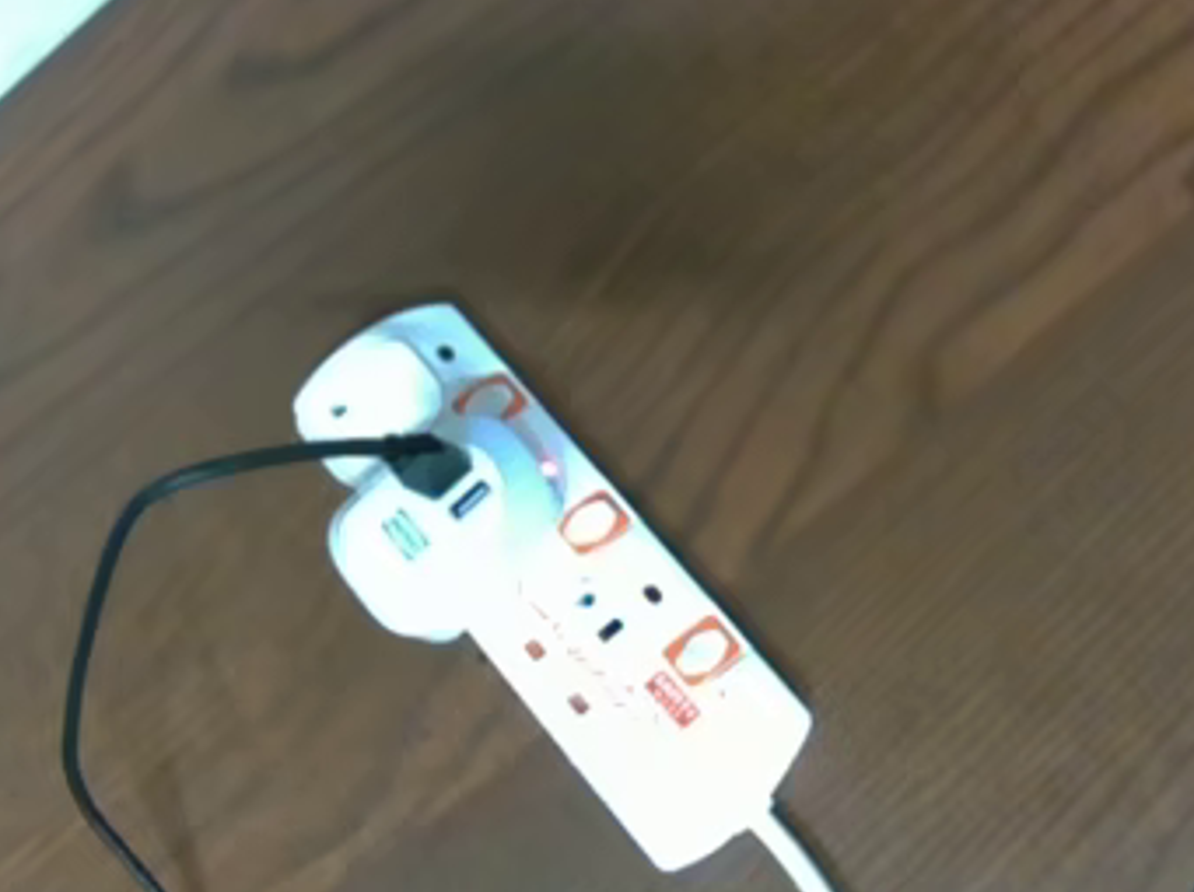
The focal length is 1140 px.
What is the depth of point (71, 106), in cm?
46.4
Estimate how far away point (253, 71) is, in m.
0.448
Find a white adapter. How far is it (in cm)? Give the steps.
Location: (519, 561)
Endpoints: (326, 359), (740, 829)
Size in the image = √((740 - 326)² + (829 - 359)²) = 626 px
True size ≈ 20.7 cm
Depth = focal length × true size / size in the image = 1140 × 20.7 / 626 = 37.7 cm
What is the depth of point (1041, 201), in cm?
37.4
